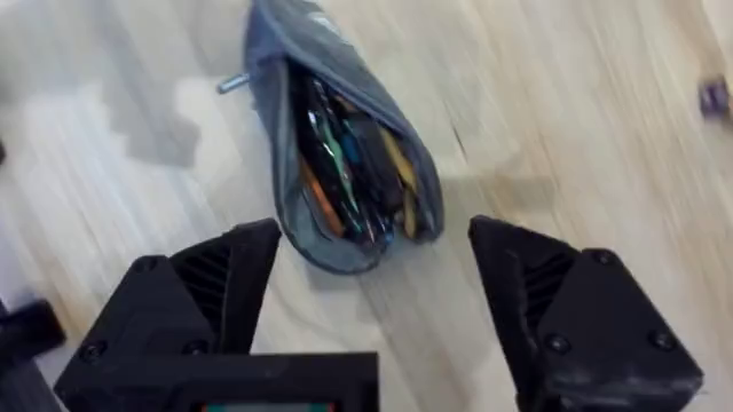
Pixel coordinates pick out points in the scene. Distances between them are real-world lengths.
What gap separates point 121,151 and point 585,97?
1.352 feet

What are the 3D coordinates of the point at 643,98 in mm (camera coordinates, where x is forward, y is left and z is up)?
(357, -232, 87)

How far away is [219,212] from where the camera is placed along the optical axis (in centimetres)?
38.0

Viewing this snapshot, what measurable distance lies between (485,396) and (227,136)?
0.33 metres

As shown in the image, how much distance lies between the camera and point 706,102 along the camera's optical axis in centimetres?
34.9

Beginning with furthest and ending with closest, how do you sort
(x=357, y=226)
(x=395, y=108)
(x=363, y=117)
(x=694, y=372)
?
(x=357, y=226) → (x=363, y=117) → (x=395, y=108) → (x=694, y=372)

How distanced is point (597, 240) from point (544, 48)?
17.3 cm

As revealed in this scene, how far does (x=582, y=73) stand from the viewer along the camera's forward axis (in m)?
0.36

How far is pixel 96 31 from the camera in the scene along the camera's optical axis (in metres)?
0.37

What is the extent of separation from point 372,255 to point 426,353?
119 millimetres

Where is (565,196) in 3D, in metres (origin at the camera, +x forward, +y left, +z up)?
(0.366, -0.169, 0.003)

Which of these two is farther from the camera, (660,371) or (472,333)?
(472,333)

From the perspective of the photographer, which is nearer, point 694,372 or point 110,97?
point 694,372

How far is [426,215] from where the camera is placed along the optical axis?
32.2 centimetres

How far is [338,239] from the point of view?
0.34 metres

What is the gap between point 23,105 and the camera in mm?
379

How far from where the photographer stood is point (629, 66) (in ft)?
1.17

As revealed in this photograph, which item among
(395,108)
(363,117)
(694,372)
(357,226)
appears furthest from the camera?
(357,226)

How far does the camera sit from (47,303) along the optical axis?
393 mm

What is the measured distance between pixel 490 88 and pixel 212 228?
0.907 ft

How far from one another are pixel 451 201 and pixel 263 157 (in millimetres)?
172

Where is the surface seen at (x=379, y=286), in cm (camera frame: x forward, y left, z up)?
(37.9, -0.7, -7.9)

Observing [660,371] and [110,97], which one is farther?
[110,97]
